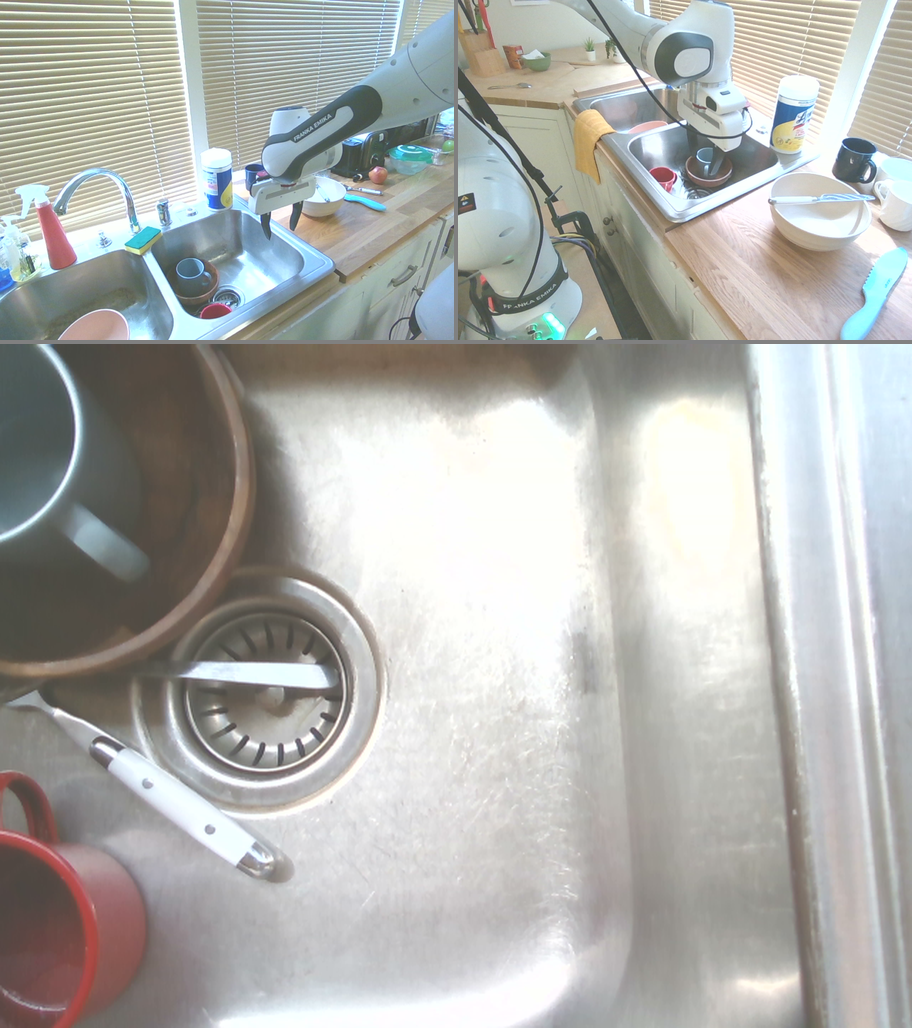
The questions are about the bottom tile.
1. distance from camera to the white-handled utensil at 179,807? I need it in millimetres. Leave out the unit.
413
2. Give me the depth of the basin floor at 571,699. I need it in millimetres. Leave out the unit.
423
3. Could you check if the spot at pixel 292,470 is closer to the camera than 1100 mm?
yes
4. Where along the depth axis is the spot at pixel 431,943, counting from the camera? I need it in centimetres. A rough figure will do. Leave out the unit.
41
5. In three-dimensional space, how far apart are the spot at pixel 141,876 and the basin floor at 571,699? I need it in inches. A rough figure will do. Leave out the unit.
9
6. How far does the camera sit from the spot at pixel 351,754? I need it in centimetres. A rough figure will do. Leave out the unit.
42
